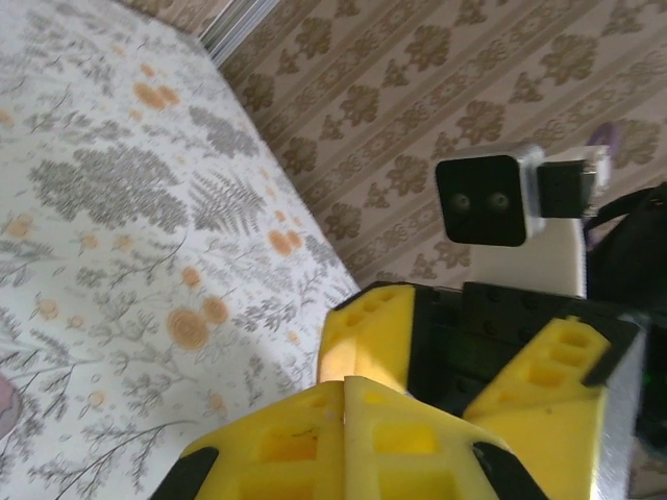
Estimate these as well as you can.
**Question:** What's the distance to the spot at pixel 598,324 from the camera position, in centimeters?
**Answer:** 13.7

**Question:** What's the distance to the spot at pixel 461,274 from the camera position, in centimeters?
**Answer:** 64.8

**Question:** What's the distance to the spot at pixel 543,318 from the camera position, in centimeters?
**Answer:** 16.7

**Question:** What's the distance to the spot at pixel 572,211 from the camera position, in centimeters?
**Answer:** 16.4

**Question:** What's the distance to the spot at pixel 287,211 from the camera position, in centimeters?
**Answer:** 60.9

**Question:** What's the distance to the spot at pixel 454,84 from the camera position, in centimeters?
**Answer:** 60.9

